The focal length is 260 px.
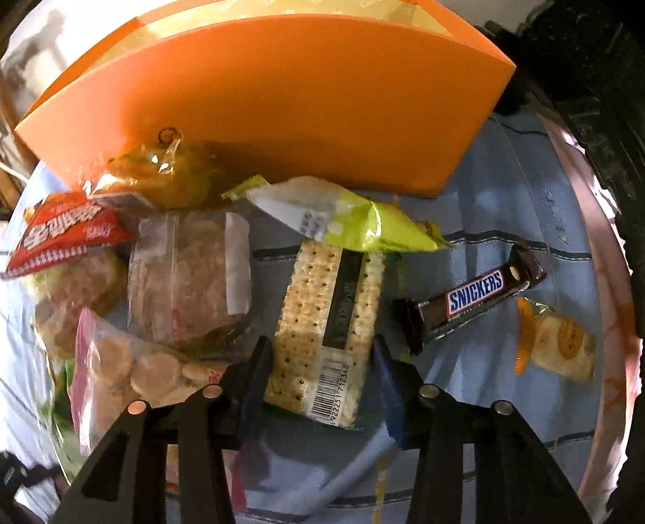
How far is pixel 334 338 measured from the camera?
113 mm

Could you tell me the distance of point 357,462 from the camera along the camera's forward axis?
0.108 m

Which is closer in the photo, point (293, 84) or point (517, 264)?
point (293, 84)

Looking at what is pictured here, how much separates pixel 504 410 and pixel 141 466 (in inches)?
4.29

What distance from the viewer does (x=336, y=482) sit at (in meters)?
0.103

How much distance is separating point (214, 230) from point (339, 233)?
0.219 feet

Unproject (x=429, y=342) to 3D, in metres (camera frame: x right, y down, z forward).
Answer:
(0.060, 0.044, 0.134)

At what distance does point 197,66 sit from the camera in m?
0.084

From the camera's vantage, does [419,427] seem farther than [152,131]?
No

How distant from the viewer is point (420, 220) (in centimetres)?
16.4

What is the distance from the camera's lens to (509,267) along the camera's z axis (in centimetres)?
13.1

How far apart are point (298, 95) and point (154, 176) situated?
0.081m

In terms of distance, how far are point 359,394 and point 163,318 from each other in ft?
0.330

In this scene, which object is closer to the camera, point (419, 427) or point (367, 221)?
point (419, 427)

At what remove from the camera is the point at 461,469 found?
0.042 meters

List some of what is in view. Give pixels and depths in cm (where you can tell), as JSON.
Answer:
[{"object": "cracker pack", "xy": [328, 308], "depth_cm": 11.8}, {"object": "orange box", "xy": [278, 113], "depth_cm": 11.4}, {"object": "small orange-wrapped pastry", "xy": [563, 347]}, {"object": "yellow-green packet", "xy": [362, 224], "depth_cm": 10.4}]

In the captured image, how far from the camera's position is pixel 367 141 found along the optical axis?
0.426 feet

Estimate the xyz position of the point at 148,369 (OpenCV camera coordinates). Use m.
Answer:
(-0.078, 0.047, 0.091)
